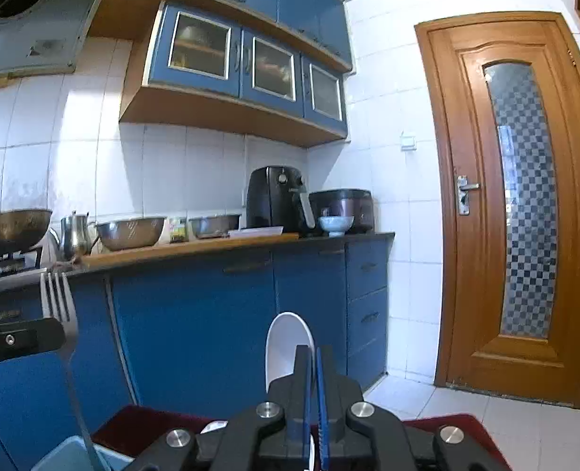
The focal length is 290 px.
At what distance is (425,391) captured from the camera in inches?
47.31

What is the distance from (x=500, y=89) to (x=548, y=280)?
2.965 ft

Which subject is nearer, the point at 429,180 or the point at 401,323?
the point at 429,180

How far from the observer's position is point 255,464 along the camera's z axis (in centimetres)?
5.4

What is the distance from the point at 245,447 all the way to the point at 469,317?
1.402m

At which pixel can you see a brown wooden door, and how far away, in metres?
(518, 207), 0.975 metres

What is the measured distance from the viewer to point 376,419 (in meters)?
0.065

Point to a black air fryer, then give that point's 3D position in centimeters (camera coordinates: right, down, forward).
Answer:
(277,198), at (-5.0, -14.7, 113.8)

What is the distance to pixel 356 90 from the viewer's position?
1.510 metres

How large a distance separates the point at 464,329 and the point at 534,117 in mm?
1074

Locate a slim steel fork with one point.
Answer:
(58, 304)

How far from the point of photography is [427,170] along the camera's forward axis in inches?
50.12

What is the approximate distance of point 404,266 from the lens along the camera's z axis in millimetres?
1375

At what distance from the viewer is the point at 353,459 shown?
5.6cm

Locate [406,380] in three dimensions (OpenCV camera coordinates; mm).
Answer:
(634, 775, 1345)

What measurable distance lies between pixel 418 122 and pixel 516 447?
1.538 metres

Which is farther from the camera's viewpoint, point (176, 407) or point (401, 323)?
point (401, 323)

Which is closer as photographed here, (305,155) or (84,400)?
(84,400)

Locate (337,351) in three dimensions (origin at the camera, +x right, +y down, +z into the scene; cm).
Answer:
(19.2, 46.4, 109.1)

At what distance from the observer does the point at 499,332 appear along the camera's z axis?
102.6 cm

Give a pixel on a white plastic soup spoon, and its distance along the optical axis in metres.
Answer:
(284, 344), 0.130 metres
